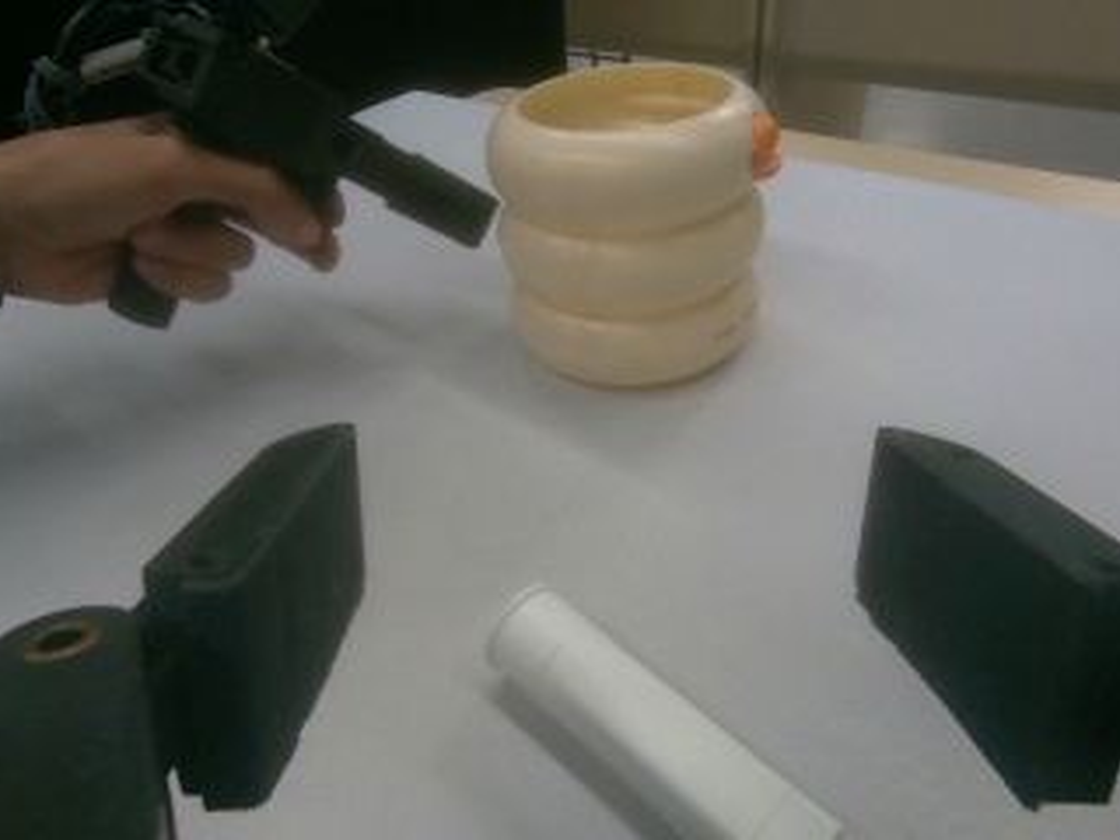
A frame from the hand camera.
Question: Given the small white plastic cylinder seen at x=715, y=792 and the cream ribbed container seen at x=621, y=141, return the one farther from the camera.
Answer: cream ribbed container

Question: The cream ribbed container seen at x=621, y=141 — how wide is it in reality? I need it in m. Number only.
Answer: 0.098

